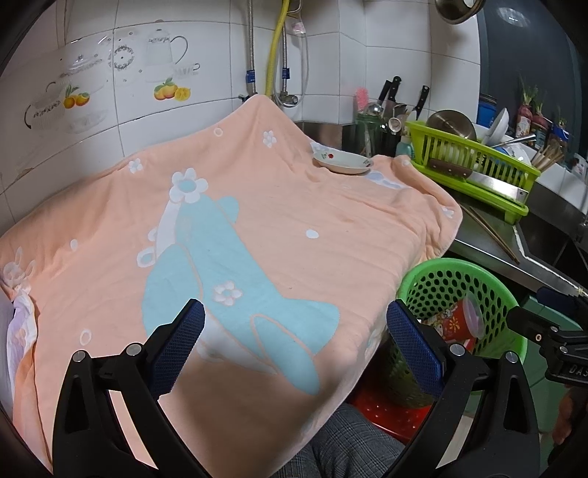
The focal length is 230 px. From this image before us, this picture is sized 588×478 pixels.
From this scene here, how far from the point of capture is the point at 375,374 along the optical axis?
42.2 cm

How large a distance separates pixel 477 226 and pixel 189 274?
1.954 feet

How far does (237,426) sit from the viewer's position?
14.2cm

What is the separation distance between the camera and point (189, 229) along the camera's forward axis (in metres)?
0.392

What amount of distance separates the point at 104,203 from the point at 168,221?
0.527 ft

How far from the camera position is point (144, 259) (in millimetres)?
320

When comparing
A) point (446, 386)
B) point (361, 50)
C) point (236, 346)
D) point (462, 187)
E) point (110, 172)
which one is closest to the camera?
point (446, 386)

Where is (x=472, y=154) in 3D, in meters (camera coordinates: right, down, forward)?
(0.454, -0.215, 0.424)

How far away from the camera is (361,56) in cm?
66.1

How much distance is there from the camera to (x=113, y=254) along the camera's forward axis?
1.051 ft

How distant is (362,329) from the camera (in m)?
0.230

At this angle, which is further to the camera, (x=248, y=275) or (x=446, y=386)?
(x=248, y=275)

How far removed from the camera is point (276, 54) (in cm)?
53.3

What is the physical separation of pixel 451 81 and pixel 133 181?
1048 millimetres

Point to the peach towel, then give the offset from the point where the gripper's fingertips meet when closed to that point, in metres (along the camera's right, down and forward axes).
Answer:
(275, 220), offset (-0.036, -0.067, 0.279)

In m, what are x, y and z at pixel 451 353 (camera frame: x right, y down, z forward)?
(0.057, 0.043, 0.061)

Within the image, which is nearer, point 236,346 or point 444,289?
point 236,346

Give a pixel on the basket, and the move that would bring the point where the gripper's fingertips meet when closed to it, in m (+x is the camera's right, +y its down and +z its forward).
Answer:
[452,262], offset (0.301, 0.012, 0.228)

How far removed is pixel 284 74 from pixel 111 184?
59.0cm
